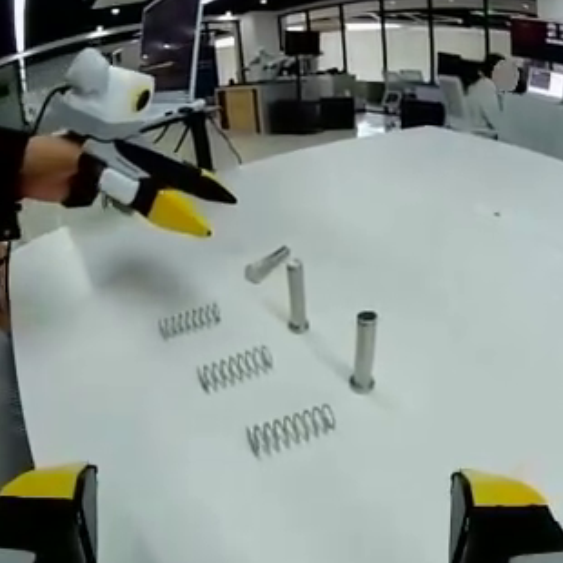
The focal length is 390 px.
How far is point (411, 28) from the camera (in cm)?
444.2
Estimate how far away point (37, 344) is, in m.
0.322
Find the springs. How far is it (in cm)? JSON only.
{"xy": [235, 367], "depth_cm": 27.6}
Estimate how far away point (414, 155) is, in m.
0.736
